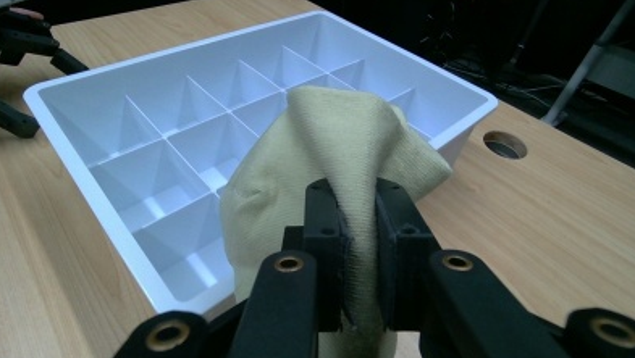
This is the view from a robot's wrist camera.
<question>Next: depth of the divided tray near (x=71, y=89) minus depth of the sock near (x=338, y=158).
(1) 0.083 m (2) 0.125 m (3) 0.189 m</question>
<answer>3</answer>
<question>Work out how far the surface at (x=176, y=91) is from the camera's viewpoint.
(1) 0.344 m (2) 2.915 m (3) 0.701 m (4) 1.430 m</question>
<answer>1</answer>
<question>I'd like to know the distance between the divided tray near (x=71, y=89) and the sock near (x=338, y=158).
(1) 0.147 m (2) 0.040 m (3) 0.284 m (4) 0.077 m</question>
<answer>3</answer>
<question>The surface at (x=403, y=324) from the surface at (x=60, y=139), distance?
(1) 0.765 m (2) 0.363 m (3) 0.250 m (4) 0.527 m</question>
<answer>3</answer>
